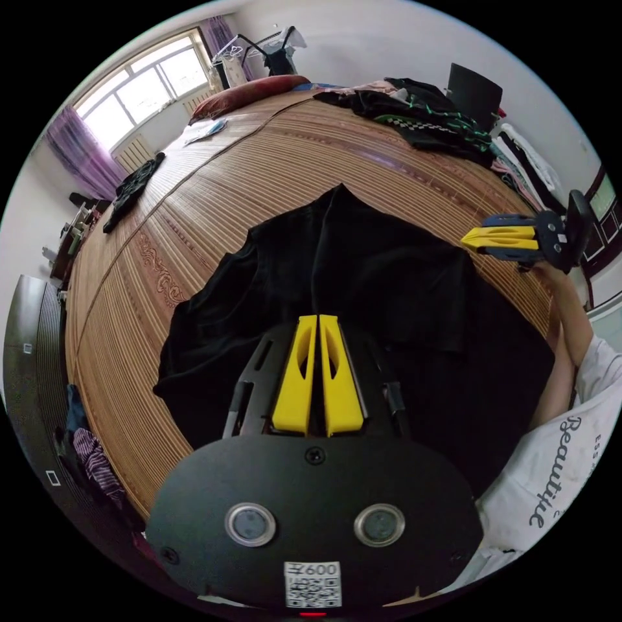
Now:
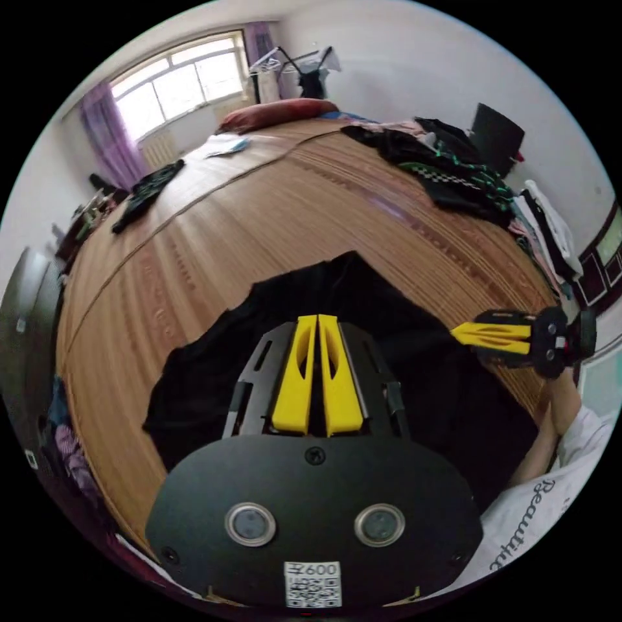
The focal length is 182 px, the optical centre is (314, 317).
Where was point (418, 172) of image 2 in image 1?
[394, 123]
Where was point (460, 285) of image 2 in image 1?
[448, 211]
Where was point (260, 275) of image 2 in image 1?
[255, 222]
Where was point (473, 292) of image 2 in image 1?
[463, 218]
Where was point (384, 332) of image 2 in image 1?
[380, 250]
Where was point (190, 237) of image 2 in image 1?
[183, 209]
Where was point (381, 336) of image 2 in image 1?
[378, 254]
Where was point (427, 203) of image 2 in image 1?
[405, 147]
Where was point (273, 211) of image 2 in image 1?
[259, 172]
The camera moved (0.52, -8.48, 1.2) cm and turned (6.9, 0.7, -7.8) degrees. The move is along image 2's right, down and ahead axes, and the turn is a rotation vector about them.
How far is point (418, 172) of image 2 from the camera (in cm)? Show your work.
Match in image 1: (394, 123)
Lens distortion: too large to triangulate
Depth by eye ≈ 40.4 cm
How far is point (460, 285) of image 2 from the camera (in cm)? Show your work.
Match in image 1: (448, 211)
Lens distortion: too large to triangulate
Depth by eye ≈ 31.1 cm
